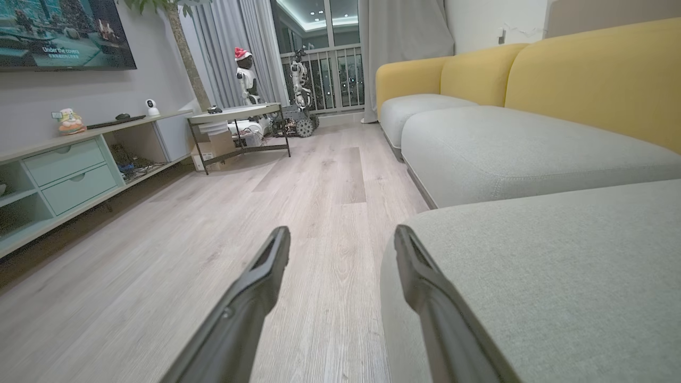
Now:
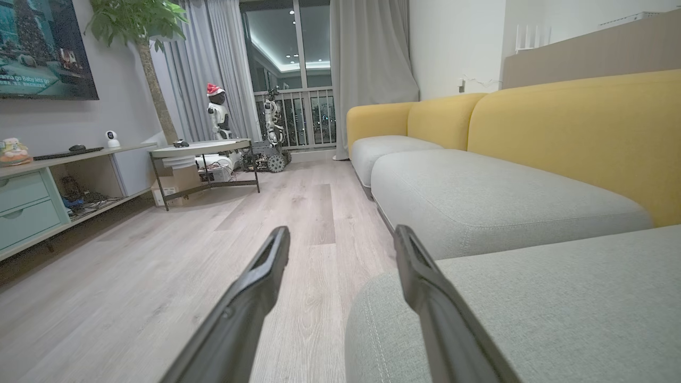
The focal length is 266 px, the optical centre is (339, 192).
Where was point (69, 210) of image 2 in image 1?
[122, 174]
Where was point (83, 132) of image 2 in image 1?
[125, 101]
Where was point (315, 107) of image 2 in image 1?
[342, 68]
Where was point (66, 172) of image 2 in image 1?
[115, 140]
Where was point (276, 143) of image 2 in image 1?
[304, 107]
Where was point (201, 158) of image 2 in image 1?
[233, 125]
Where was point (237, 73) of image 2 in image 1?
[263, 36]
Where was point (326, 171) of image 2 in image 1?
[355, 134]
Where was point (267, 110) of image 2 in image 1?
[294, 73]
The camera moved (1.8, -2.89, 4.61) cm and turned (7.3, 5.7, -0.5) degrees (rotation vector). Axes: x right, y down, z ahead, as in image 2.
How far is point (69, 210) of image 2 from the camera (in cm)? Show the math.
Same point in image 1: (122, 174)
Lens distortion: too large to triangulate
Estimated depth: about 153.0 cm
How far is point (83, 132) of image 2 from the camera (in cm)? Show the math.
Same point in image 1: (125, 101)
Lens distortion: small
Without the rotation = (125, 101) rotated by (-7.3, -5.7, 0.5) degrees = (88, 129)
Disparity in x = 88 - 83 = 5 px, too small to triangulate
Estimated depth: about 194.7 cm
